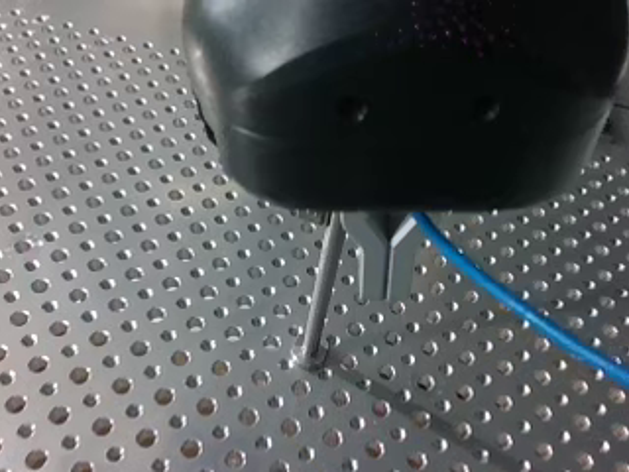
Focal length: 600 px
Where in the image can you see a thin upright metal post? Write "None" for anything that's not in the picture.

(323, 290)

Let me know whether the perforated metal table at (65, 244) is farther from the camera than 0.4 m. Write "None" for anything that's not in the picture.

no

I'd like the distance from the camera to point (236, 431).

0.271 m

Could you estimate how far point (187, 288) is from the camera?

0.317 m

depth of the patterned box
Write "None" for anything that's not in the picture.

None

